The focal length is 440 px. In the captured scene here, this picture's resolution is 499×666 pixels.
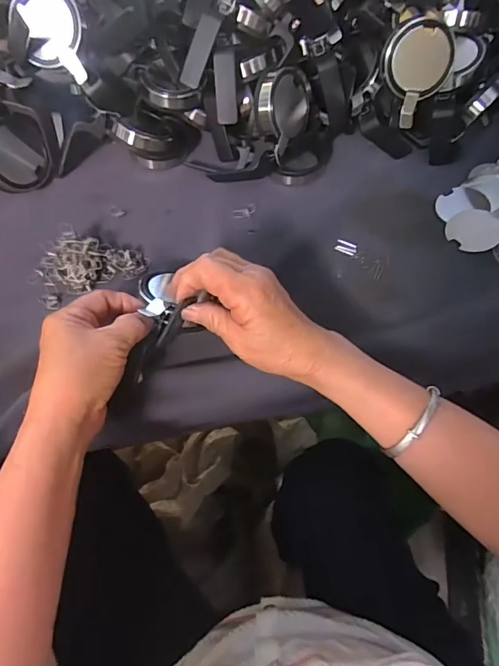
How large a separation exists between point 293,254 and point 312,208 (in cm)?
6.7

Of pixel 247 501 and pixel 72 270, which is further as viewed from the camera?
pixel 247 501

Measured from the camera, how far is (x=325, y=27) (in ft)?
1.493

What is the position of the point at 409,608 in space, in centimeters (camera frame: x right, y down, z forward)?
(15.0, 25.7, 41.5)

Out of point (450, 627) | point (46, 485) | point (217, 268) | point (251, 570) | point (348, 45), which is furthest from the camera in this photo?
point (251, 570)

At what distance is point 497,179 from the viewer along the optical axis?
0.500 meters

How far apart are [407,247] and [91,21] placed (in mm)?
392

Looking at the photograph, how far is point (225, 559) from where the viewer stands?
62.9cm

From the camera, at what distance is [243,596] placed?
1.980 feet

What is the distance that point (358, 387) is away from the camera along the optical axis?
32.1cm

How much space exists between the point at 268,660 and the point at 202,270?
11.00 inches

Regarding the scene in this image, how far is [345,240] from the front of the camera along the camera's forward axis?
461 mm

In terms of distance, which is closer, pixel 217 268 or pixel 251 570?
pixel 217 268

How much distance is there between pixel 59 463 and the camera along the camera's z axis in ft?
0.910

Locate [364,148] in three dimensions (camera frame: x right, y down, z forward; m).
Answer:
(0.136, -0.218, 0.526)

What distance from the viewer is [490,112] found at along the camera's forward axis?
1.832ft

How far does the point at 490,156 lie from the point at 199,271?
41.3 centimetres

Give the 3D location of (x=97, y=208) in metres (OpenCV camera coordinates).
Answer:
(-0.166, -0.135, 0.484)

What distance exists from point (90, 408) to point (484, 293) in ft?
1.241

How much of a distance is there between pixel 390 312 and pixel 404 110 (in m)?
0.218

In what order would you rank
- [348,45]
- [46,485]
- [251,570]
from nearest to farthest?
[46,485] < [348,45] < [251,570]

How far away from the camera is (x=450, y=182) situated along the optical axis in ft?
1.685
